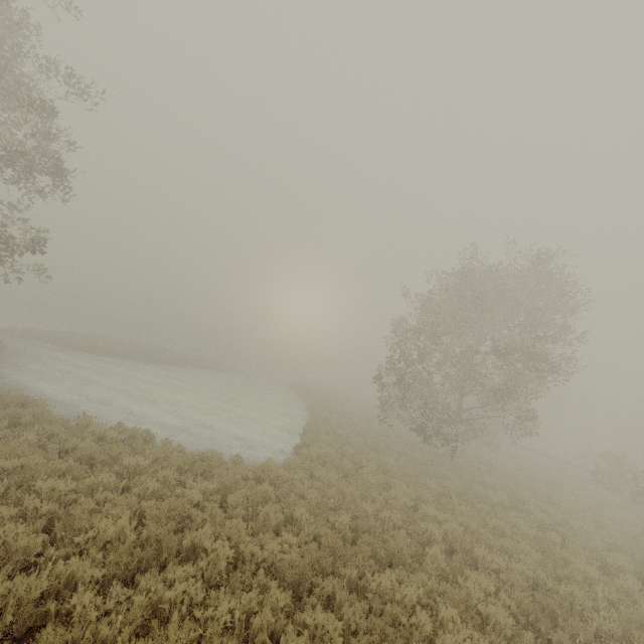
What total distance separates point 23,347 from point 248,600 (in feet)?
97.3

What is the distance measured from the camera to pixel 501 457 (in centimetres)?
2927

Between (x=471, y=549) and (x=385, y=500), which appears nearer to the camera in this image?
(x=471, y=549)

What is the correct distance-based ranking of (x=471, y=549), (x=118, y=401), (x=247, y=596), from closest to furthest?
1. (x=247, y=596)
2. (x=471, y=549)
3. (x=118, y=401)

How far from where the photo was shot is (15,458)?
22.8 feet

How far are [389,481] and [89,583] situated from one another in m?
10.9

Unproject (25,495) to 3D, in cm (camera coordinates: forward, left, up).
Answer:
(608, 559, -328)

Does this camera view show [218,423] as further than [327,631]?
Yes

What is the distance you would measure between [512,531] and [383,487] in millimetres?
4500

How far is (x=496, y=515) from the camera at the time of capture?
11.9 metres

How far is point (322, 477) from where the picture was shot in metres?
11.5

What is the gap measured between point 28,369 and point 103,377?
404cm

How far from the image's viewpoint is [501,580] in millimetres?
7898

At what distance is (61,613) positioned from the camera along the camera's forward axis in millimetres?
4418

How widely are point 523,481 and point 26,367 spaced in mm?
30613

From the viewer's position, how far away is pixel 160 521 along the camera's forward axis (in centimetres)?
665

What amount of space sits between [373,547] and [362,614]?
2.26 meters

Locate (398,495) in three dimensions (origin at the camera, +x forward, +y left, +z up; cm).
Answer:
(1112, -266, -599)

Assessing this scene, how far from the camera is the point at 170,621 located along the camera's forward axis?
4.50 metres

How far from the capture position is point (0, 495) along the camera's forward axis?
6562 millimetres

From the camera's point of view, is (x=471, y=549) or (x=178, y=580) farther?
(x=471, y=549)

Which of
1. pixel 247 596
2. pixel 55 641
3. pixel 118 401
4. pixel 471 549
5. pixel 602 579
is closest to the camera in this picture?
pixel 55 641
